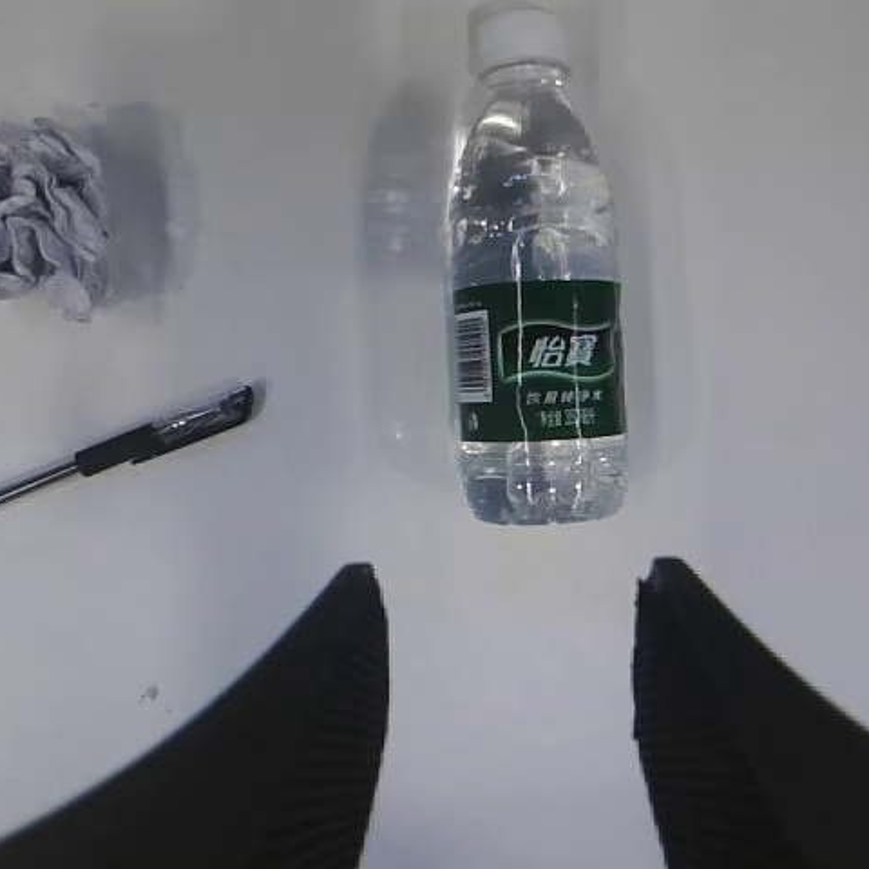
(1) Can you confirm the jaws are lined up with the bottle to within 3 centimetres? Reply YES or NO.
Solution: YES
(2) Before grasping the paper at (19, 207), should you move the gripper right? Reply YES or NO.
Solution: NO
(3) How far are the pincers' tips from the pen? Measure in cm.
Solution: I'd put it at 24.9 centimetres.
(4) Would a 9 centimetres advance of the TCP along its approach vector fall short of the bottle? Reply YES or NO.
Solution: YES
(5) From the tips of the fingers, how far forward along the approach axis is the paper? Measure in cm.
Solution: Approximately 20.8 centimetres.
